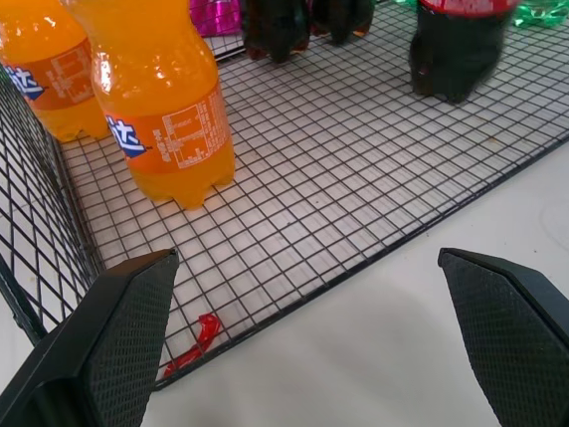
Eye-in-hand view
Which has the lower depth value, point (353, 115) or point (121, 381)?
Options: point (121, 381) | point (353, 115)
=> point (121, 381)
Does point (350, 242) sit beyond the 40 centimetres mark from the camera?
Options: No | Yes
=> No
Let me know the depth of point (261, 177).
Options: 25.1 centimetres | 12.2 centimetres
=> 25.1 centimetres
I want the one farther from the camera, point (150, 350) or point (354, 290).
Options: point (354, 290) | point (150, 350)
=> point (354, 290)
